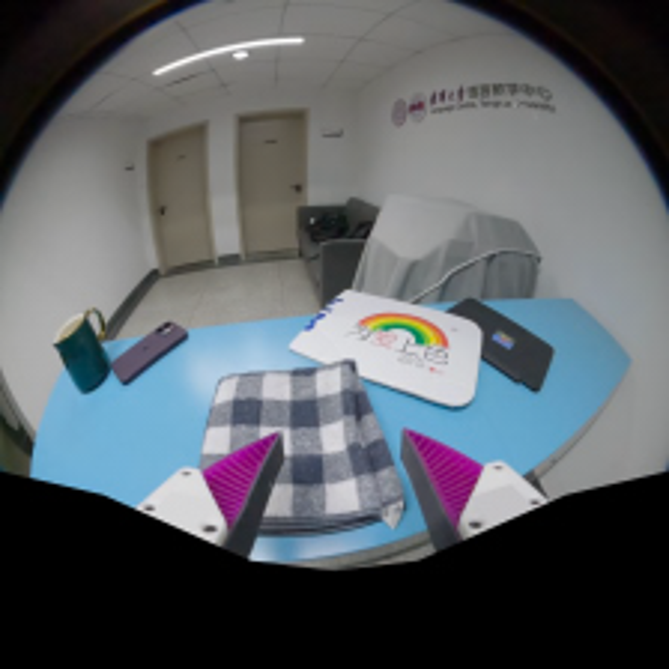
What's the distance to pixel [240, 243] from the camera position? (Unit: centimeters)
325.1 centimeters.
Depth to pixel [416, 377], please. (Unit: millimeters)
348 millimeters.
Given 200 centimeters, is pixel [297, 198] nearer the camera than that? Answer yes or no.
No.
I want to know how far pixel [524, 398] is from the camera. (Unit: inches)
12.7 inches.
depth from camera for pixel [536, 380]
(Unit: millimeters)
334 millimeters.
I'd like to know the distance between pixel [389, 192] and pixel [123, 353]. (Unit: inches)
99.7 inches.
